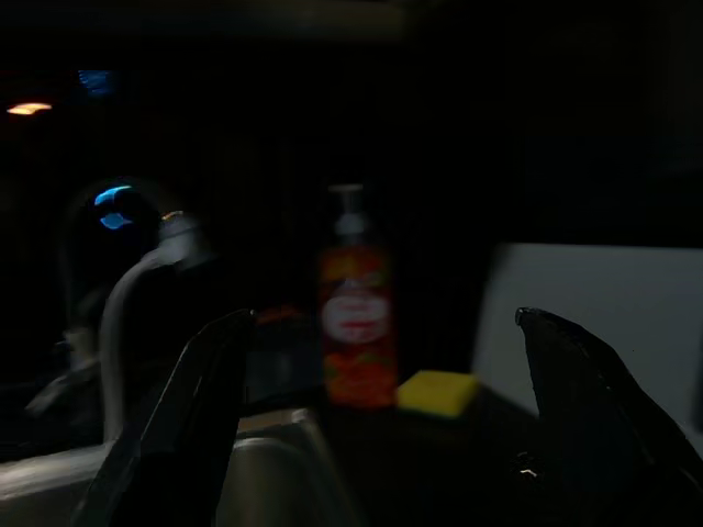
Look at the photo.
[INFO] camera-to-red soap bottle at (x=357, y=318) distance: 50.4 centimeters
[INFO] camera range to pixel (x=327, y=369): 53.2 centimeters
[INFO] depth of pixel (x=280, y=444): 52.5 centimeters
